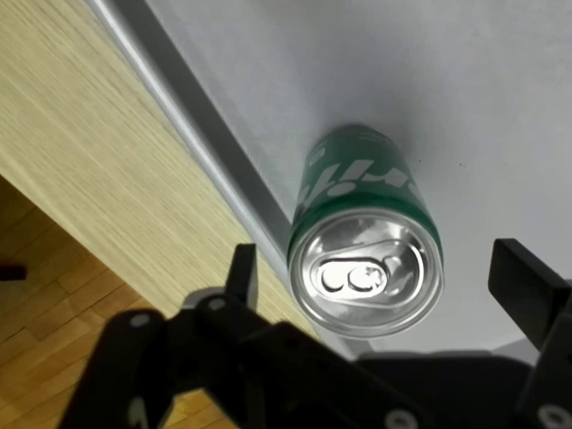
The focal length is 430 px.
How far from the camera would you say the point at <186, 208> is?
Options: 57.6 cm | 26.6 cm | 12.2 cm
26.6 cm
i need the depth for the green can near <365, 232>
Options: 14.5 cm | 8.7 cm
14.5 cm
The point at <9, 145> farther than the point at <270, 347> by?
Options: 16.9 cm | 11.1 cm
16.9 cm
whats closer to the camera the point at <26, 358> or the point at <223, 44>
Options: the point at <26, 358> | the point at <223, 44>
the point at <223, 44>
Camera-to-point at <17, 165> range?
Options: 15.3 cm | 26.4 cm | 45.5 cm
26.4 cm
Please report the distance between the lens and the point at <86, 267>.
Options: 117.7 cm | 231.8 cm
117.7 cm
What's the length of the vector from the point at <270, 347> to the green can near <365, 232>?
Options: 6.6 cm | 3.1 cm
6.6 cm
